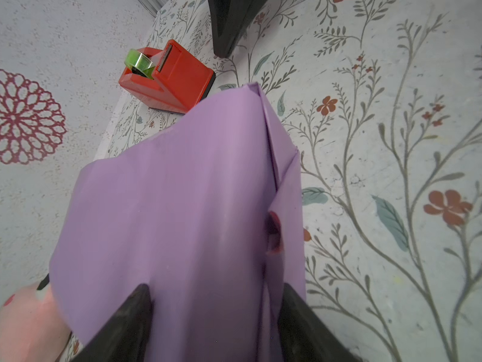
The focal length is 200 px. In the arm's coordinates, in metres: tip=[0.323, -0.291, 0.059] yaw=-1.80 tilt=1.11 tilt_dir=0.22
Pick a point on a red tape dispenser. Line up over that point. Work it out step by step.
Red tape dispenser: at (171, 86)
Where the gripper would land: (214, 296)
Error right in the image ≈ -0.073 m
Error up in the image ≈ 0.201 m
Image right, in the arm's axes = (cos(yaw), sin(yaw)) = (cos(-1.80), sin(-1.80)) = (-0.227, -0.974)
Image up, in the arm's axes = (-sin(yaw), cos(yaw)) = (0.974, -0.227)
Move = error right × image right + error up × image up = -0.073 × (-0.227, -0.974) + 0.201 × (0.974, -0.227) = (0.212, 0.025) m
New position = tip + move = (0.323, -0.291) + (0.212, 0.025) = (0.535, -0.266) m
Length of the move = √(0.212² + 0.025²) = 0.213 m
Lined up to begin with (within 0.02 m)? 0.213 ≥ 0.02, so no
